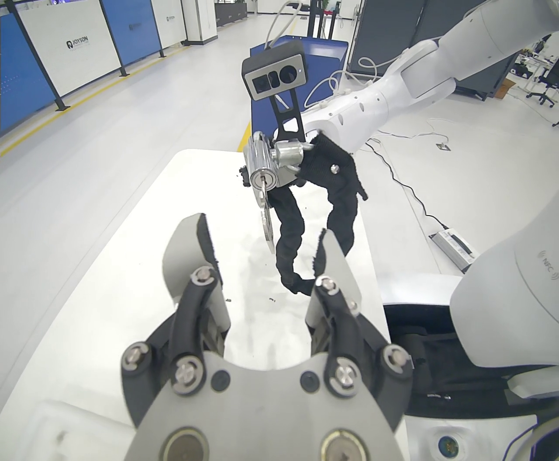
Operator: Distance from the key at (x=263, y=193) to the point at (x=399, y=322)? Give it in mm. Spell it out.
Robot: eight hundred two millimetres
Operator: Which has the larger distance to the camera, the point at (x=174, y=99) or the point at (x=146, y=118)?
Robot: the point at (x=174, y=99)
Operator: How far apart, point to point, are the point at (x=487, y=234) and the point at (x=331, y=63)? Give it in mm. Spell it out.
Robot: one thousand five hundred thirty-three millimetres
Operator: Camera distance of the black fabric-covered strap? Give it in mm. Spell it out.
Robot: one hundred sixty-three millimetres
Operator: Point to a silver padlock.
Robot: (x=261, y=162)
